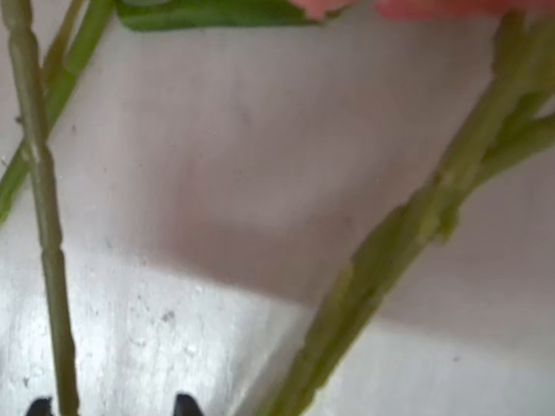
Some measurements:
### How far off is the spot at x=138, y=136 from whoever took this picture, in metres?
approx. 0.11 m

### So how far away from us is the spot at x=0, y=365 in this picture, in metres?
approx. 0.13 m

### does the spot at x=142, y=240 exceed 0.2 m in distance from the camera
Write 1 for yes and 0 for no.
0

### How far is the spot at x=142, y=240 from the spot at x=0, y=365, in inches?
approx. 2 in

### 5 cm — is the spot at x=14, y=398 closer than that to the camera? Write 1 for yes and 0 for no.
0

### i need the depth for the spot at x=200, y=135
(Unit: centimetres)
approx. 11 cm

